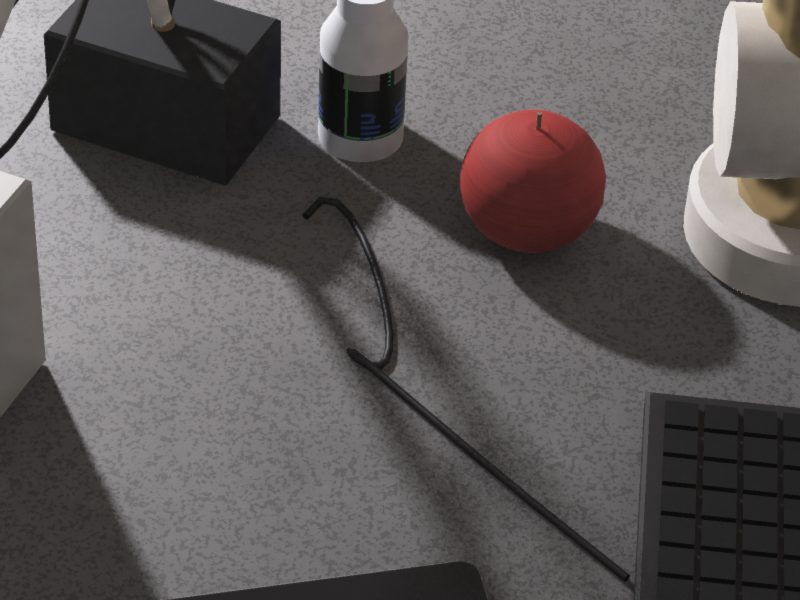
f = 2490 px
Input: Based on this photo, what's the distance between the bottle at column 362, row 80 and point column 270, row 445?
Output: ~23 cm
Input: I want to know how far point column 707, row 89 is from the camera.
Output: ~142 cm
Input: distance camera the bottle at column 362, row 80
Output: ~132 cm
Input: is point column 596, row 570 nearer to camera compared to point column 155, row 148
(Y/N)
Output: Y
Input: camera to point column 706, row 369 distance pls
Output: ~125 cm
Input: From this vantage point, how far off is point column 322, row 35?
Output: ~132 cm
